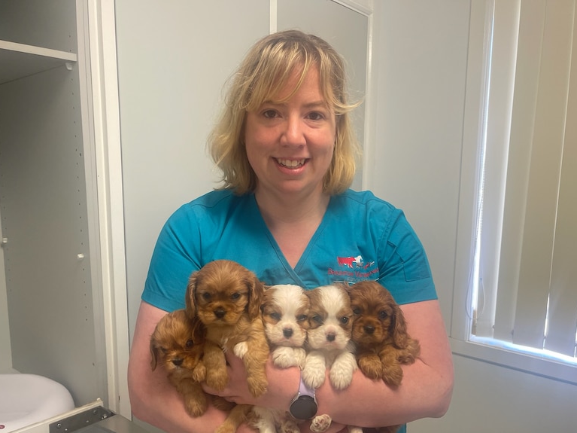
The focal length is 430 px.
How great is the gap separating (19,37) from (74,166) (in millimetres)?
472

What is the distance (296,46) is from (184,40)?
1.92 ft

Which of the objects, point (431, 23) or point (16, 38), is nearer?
point (16, 38)

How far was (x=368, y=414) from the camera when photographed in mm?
757

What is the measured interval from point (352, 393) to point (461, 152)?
4.18ft

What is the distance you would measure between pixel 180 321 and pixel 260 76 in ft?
1.57

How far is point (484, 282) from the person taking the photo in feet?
5.50

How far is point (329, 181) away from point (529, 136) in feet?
3.14

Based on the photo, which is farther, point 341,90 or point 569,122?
point 569,122

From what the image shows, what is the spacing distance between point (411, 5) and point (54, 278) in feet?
5.73

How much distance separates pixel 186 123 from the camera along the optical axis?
1324 millimetres

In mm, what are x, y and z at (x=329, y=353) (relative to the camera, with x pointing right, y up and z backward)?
(71, -237, -742)

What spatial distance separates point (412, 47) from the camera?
186 centimetres

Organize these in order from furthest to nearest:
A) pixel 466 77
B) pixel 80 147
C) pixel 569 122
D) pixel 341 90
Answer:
pixel 466 77 → pixel 569 122 → pixel 80 147 → pixel 341 90

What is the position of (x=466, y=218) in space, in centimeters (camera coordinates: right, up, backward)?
(71, -1, -170)

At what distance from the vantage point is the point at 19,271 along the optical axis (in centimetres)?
142

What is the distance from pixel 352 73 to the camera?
1.70 meters

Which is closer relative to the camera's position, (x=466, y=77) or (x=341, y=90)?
(x=341, y=90)

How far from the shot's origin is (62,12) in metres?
1.12

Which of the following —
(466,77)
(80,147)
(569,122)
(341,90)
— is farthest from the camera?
(466,77)

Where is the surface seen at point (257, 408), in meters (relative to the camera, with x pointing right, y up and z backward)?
(-0.05, -0.34, -0.75)

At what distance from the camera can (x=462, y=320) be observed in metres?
1.75

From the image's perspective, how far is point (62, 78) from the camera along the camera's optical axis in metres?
1.15
